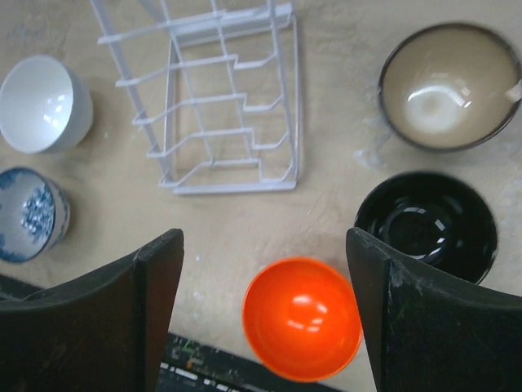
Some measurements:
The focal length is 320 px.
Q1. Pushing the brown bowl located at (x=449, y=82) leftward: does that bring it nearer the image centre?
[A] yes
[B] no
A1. [A] yes

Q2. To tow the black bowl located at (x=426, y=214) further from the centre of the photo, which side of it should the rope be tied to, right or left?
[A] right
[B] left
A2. [A] right

